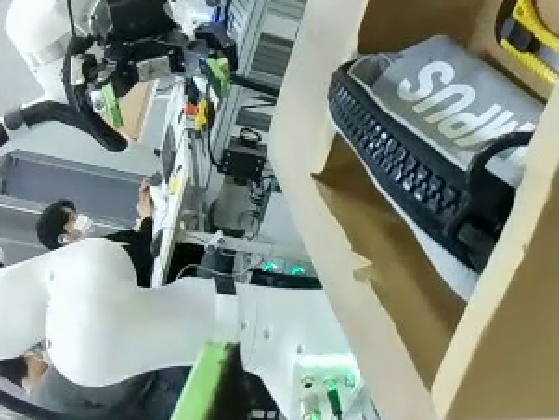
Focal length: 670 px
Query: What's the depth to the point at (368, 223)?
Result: 0.415m
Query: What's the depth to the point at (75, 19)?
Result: 0.621m
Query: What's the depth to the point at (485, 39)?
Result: 0.417m
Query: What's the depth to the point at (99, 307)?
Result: 0.705m
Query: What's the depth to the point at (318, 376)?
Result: 0.812m
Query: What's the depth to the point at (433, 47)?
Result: 0.400m
